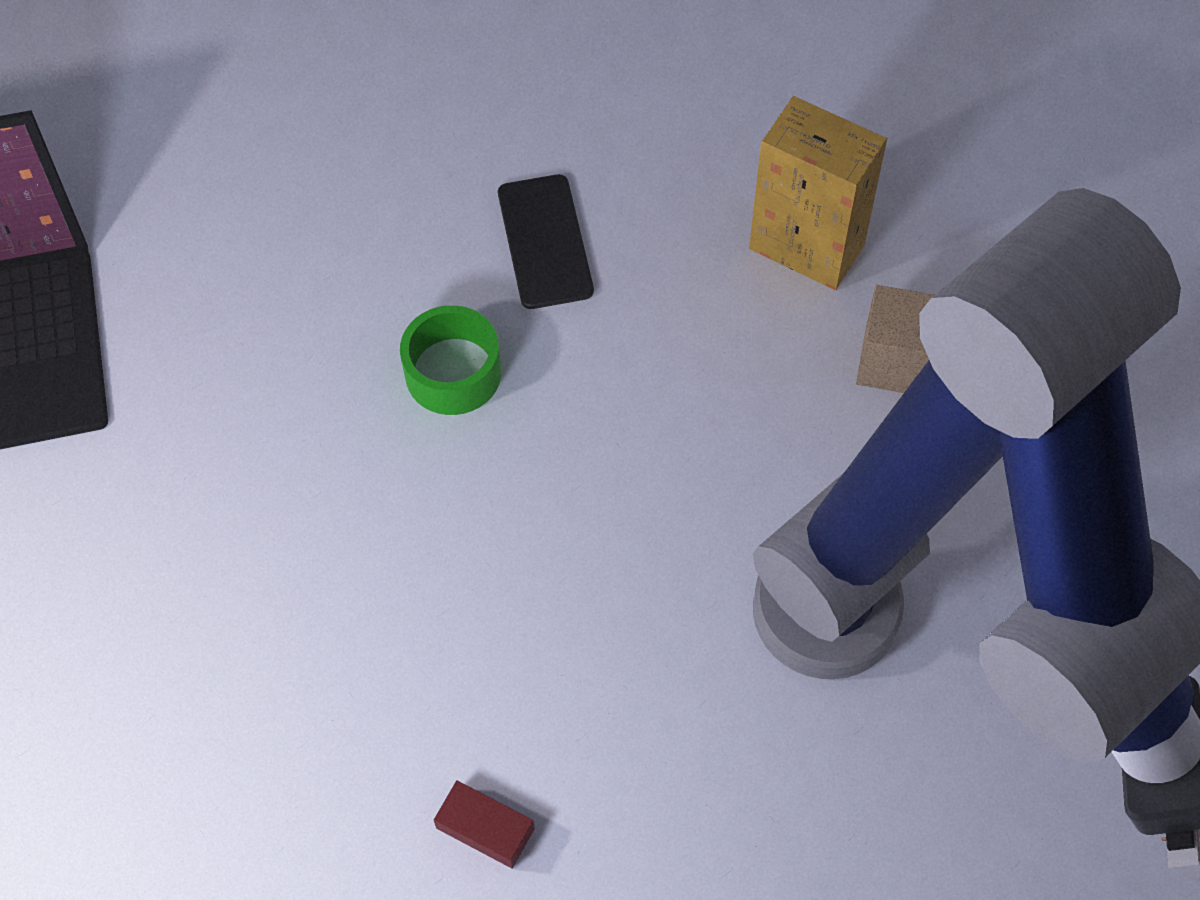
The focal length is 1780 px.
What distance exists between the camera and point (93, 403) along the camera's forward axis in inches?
66.34

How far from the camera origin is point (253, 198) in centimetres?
180.8

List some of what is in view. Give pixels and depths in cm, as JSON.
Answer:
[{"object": "box", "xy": [815, 191], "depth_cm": 163.4}]

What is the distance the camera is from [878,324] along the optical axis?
1.64 metres

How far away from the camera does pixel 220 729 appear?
1.55 metres

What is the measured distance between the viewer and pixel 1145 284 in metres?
0.98

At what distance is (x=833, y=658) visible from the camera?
1534 mm

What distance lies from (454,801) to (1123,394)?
0.71 m

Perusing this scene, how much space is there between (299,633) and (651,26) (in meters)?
0.77

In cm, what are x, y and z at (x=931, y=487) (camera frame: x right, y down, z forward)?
(22.4, 2.5, 120.1)

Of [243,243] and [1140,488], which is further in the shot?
[243,243]

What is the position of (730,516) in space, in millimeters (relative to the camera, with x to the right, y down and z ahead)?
(120, 61, 1636)

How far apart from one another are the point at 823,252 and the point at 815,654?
40.5 cm

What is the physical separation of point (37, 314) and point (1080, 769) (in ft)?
3.48

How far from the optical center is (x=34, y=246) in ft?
5.73

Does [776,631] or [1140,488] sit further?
[776,631]

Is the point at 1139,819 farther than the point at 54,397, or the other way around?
the point at 54,397

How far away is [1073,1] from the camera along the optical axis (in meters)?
1.92
